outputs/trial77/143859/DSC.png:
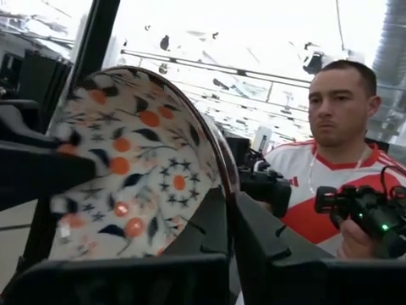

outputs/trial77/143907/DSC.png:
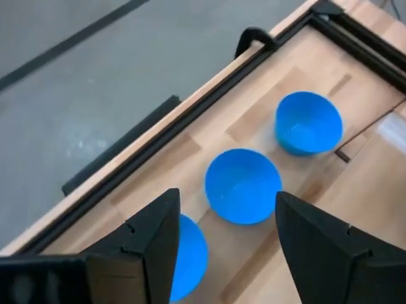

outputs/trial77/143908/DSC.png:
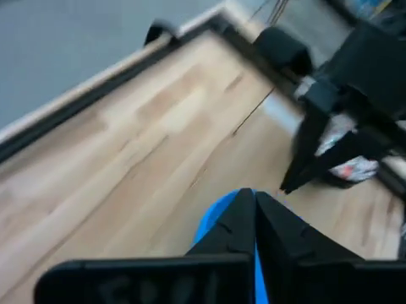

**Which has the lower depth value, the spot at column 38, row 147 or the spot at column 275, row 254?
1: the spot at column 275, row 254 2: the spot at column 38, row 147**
1

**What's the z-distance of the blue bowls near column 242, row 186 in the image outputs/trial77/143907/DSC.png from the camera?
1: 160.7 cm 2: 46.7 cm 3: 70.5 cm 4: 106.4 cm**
2

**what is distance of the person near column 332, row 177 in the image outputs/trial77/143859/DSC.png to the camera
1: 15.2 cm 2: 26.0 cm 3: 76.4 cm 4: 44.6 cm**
3

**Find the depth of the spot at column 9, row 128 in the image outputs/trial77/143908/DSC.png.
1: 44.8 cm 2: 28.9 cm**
1

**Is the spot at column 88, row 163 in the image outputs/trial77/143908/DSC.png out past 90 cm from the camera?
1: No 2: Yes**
1

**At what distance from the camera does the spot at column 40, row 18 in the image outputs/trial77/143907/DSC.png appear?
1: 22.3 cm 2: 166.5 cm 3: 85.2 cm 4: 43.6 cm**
2

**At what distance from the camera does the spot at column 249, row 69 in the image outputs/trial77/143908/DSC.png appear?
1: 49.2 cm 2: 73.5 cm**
2

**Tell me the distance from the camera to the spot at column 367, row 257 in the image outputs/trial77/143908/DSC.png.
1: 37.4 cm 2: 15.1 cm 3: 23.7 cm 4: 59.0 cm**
4

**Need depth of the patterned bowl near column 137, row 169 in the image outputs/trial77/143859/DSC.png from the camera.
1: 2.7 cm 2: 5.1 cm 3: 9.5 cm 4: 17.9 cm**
4

